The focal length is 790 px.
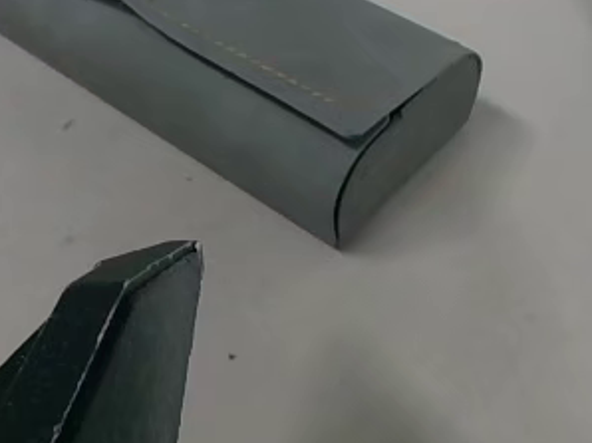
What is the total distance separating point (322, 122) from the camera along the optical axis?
15.4cm

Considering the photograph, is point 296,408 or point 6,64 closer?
point 296,408

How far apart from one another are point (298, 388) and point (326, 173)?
0.136ft

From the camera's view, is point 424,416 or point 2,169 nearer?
point 424,416

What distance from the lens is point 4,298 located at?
0.530ft

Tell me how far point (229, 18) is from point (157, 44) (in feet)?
0.056

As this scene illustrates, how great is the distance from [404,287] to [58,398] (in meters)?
0.107

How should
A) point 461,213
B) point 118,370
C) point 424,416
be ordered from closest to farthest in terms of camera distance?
point 118,370 → point 424,416 → point 461,213

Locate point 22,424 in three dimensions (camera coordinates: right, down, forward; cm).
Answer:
(-2.2, 1.6, 6.5)

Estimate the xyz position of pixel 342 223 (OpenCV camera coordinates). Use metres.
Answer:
(0.010, 0.000, 0.162)

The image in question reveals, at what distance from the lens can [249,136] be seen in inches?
6.54

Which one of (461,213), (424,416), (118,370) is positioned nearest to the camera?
(118,370)

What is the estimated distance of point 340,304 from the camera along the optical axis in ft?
0.531

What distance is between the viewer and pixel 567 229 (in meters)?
0.177

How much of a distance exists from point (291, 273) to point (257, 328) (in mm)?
15

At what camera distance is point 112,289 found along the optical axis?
8.0 cm

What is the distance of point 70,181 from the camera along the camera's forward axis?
183 mm

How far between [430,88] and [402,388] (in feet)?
0.203

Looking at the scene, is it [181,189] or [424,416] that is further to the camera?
[181,189]

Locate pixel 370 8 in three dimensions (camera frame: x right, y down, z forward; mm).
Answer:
(17, -49, 179)

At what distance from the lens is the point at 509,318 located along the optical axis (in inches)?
6.37

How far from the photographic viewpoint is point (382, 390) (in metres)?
0.149
